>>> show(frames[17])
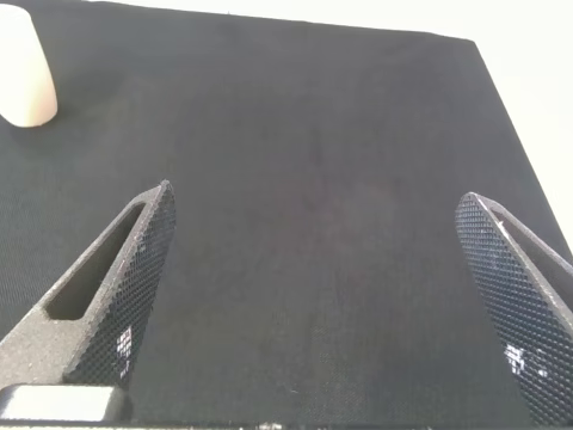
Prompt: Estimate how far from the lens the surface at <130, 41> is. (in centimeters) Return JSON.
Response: {"answer_cm": 56.1}

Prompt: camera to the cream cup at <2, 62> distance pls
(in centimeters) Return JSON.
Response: {"answer_cm": 36.7}

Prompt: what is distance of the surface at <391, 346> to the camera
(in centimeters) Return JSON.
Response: {"answer_cm": 31.0}

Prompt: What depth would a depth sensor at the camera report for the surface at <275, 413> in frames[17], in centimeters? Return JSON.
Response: {"answer_cm": 27.6}

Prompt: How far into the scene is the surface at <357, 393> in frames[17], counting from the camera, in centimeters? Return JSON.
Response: {"answer_cm": 28.7}

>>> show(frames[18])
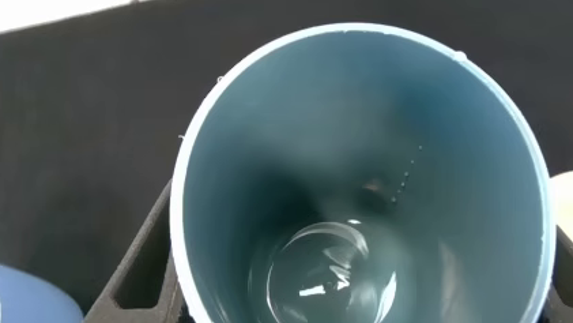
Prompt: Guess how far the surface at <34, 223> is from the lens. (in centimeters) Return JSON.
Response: {"answer_cm": 32.4}

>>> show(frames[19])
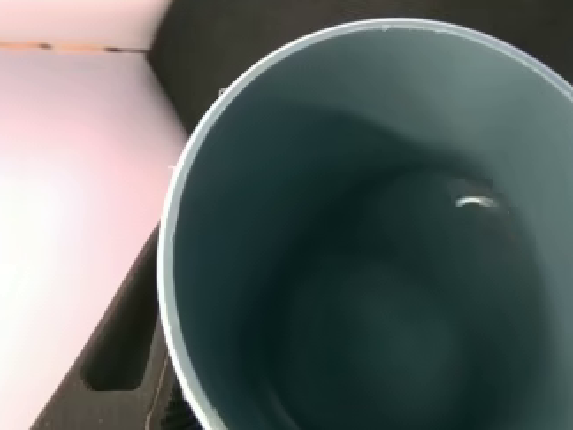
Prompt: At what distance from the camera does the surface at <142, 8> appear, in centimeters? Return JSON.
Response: {"answer_cm": 42.0}

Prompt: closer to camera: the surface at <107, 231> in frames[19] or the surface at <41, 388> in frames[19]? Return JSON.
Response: {"answer": "surface at <41, 388> in frames[19]"}

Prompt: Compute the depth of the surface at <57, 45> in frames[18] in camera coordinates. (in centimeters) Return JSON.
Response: {"answer_cm": 38.5}

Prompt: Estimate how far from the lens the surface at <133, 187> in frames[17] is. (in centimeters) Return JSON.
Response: {"answer_cm": 39.2}

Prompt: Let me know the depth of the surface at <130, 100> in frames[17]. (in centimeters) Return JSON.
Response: {"answer_cm": 47.4}

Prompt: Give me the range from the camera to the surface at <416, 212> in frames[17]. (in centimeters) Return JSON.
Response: {"answer_cm": 39.4}

